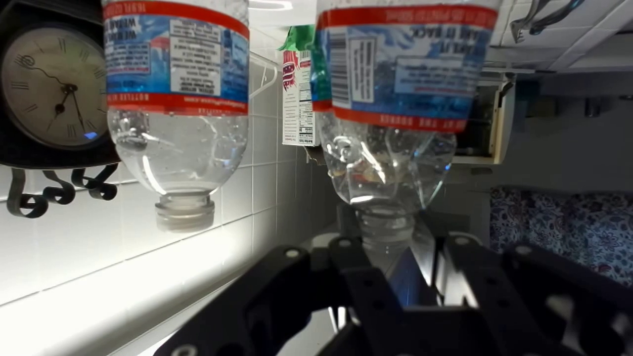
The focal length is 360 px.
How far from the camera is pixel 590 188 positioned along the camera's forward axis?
4.024ft

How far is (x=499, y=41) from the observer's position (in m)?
0.555

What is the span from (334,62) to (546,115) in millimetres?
1371

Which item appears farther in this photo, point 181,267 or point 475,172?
point 475,172

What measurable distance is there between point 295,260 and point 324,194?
111.5 cm

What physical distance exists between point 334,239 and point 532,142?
4.618ft

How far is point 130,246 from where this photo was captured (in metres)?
0.537

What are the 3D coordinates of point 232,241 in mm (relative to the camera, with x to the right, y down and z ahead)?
(-183, 130, 770)

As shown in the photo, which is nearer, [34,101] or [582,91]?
[34,101]

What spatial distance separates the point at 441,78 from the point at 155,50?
11.3 centimetres

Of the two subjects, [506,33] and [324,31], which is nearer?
[324,31]

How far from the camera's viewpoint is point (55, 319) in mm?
448

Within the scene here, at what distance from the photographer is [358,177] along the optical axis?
0.146 meters

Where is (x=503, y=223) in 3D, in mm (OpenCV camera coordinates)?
(692, 164, 1365)

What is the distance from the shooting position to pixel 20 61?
36.1 centimetres

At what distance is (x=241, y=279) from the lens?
0.345ft

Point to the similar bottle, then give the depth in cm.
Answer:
(178,64), 15.0 cm

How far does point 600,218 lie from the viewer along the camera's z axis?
1.211 metres
